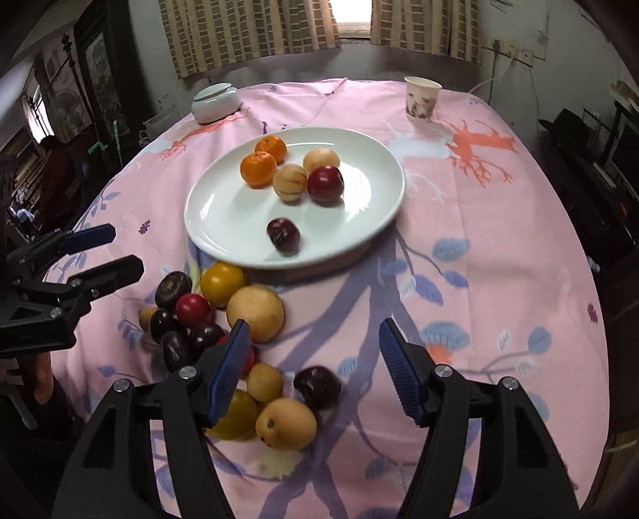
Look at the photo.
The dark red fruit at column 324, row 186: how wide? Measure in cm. 3.8 cm
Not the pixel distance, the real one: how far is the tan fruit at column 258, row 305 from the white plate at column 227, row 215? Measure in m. 0.146 m
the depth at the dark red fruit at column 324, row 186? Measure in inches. 9.7 in
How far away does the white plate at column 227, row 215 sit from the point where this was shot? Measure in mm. 276 mm
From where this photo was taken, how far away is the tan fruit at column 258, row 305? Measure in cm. 17.7 cm
